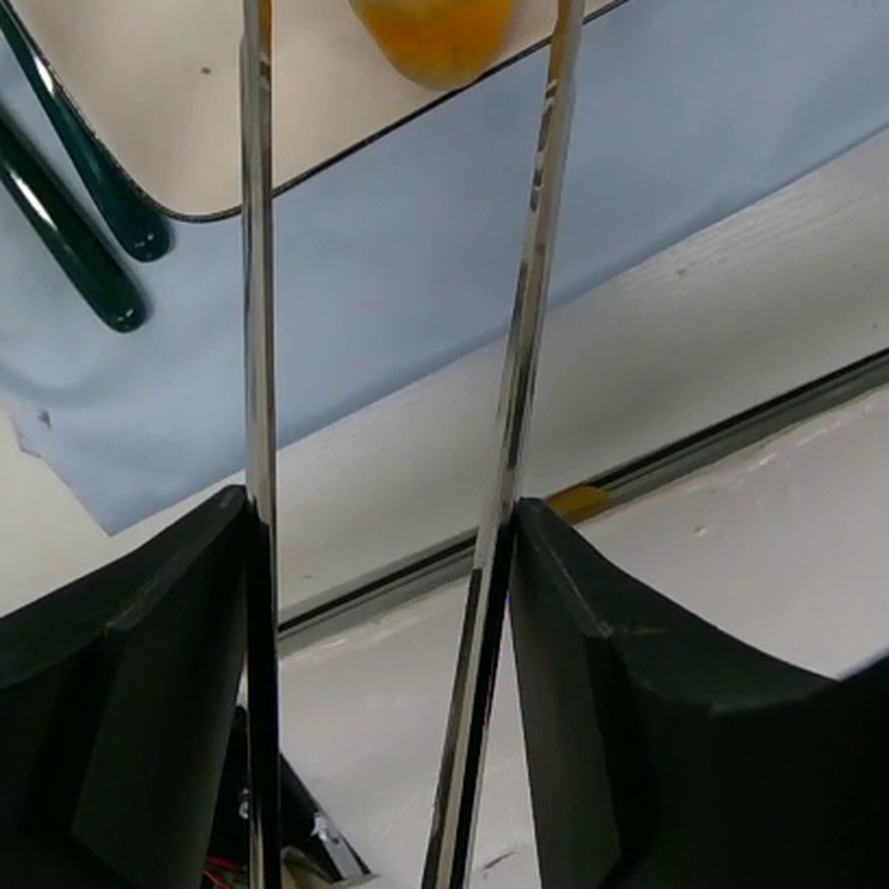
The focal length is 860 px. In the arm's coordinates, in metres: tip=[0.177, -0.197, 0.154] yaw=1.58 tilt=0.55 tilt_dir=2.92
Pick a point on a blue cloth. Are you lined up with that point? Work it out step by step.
Blue cloth: pixel (744, 72)
Where the gripper would land: (338, 320)
Gap right in the image ≈ 0.126 m
Gap up in the image ≈ 0.077 m
Image right, in the arm's axes = (cos(yaw), sin(yaw)) = (cos(1.58), sin(1.58)) = (-0.009, 1.000)
Image up, in the arm's axes = (-sin(yaw), cos(yaw)) = (-1.000, -0.009)
Move = gap right · image right + gap up · image up = 0.126 · (-0.009, 1.000) + 0.077 · (-1.000, -0.009) = (-0.078, 0.125) m
Target = tip + move = (0.177, -0.197) + (-0.078, 0.125) = (0.099, -0.072) m
Distance to move = √((-0.078)² + 0.125²) = 0.147 m
Lined up (within 0.02 m)? 0.147 ≥ 0.02, so no
